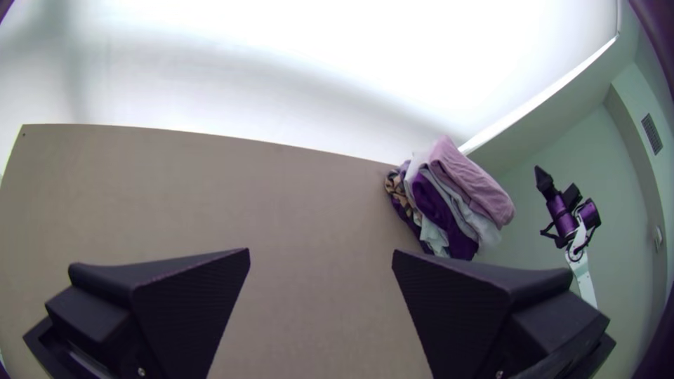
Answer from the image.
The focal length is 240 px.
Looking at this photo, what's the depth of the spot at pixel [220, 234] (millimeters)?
About 352 millimeters
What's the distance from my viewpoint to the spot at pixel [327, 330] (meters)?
About 0.370 meters
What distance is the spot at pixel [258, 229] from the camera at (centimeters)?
About 39.2 centimeters
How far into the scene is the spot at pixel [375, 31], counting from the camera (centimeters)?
About 37.3 centimeters
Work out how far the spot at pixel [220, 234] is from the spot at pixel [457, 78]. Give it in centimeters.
About 67.9 centimeters
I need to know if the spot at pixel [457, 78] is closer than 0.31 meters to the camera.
No
